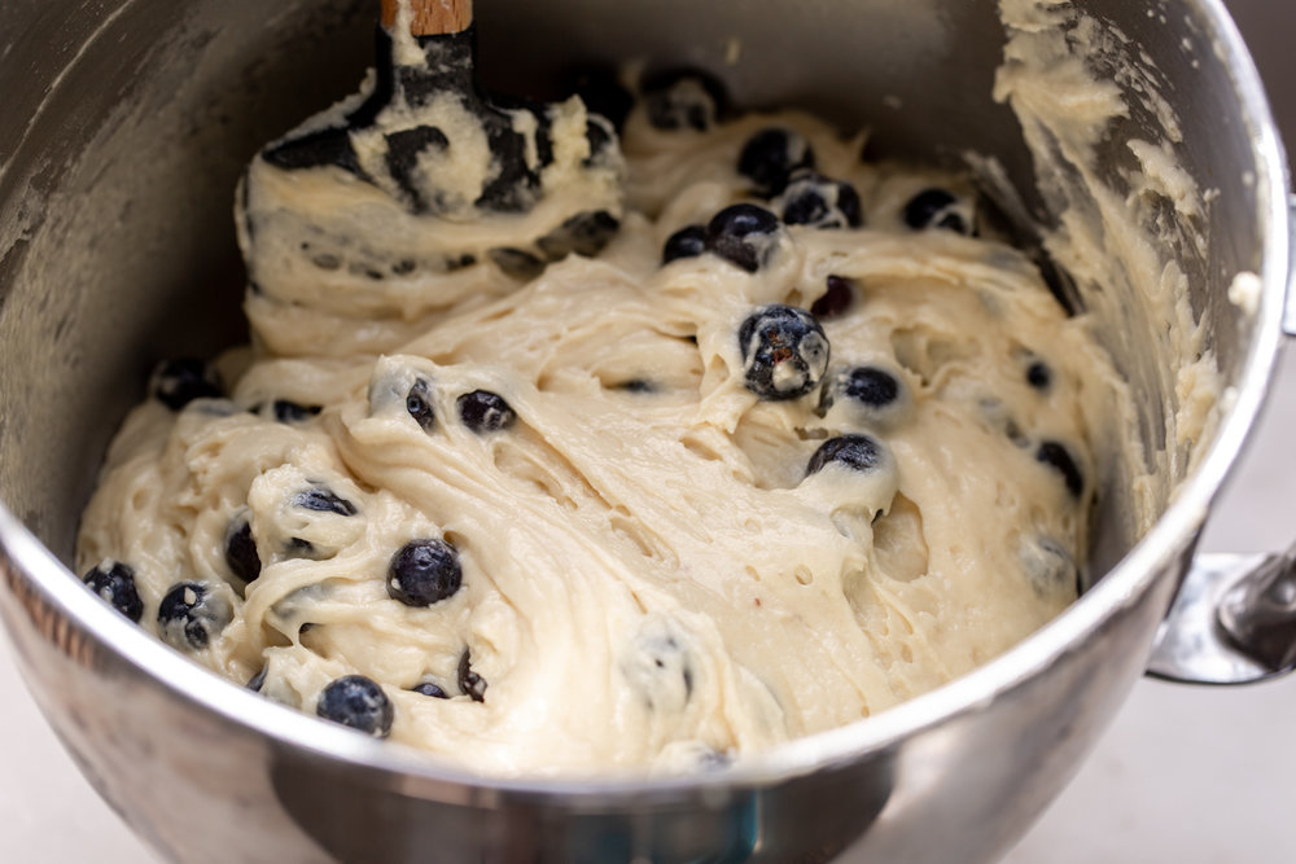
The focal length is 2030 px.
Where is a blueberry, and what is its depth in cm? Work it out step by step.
Pixel: (782, 352)
Edges: (775, 305), (789, 398)
Size in pixels = sqrt((789 - 775)^2 + (398 - 305)^2) = 94 px
Actual size ≈ 1.6 cm
Distance from the camera = focal length * actual size / size in pixels = 2030 * 1.6 / 94 = 34.6 cm
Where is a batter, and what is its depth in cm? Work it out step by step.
Pixel: (630, 463)
Edges: (78, 564), (1112, 377)
Size in pixels = sqrt((1112 - 78)^2 + (564 - 377)^2) = 1051 px
Actual size ≈ 17.8 cm
Distance from the camera = focal length * actual size / size in pixels = 2030 * 17.8 / 1051 = 34.4 cm
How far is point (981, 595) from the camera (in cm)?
33.7
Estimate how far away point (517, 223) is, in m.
0.376
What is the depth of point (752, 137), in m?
0.394
